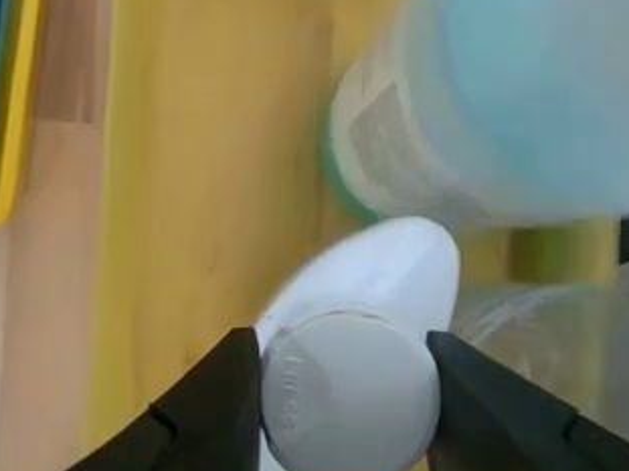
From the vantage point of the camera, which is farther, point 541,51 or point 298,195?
point 298,195

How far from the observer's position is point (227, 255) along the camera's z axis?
0.291m

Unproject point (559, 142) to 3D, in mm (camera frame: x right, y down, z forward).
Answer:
(52, -20, 144)

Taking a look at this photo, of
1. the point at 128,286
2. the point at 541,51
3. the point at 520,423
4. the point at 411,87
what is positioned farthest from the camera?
the point at 128,286

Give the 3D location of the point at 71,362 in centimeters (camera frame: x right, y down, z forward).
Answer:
(-10.5, 5.5, 27.8)

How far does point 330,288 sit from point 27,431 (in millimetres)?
217

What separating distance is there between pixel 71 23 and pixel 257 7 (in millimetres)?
83

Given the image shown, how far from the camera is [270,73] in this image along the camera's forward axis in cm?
29.8

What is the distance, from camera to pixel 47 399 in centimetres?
27.5

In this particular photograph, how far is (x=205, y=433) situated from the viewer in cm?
6.9

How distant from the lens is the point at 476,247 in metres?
0.307

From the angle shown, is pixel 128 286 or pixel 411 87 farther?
pixel 128 286

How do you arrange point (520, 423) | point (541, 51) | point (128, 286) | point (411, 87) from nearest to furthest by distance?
point (520, 423), point (541, 51), point (411, 87), point (128, 286)

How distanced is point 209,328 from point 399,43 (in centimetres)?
16.2

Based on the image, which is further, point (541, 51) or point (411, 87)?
point (411, 87)

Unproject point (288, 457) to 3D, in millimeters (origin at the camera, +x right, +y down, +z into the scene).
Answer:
(-4, 31, 90)

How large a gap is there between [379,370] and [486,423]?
18 mm

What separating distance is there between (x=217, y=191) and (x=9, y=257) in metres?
0.094

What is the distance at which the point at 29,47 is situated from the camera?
8.77 inches

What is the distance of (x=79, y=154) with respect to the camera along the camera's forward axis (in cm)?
28.3

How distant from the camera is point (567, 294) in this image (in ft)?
0.912

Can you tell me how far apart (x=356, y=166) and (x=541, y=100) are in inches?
4.07

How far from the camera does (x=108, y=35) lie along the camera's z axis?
287 millimetres
